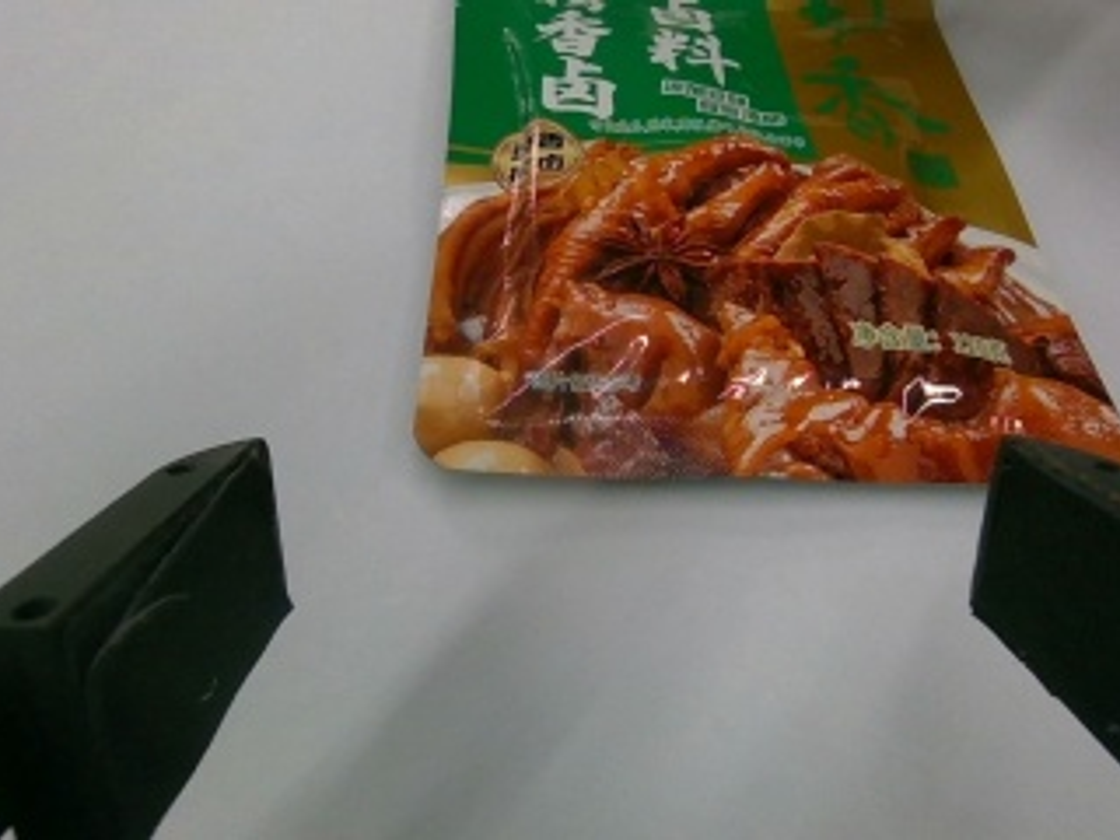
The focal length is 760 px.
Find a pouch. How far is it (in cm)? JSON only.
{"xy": [740, 299], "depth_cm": 18.1}
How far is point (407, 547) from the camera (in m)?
0.158
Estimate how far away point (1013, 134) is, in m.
0.236
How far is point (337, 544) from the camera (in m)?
0.157
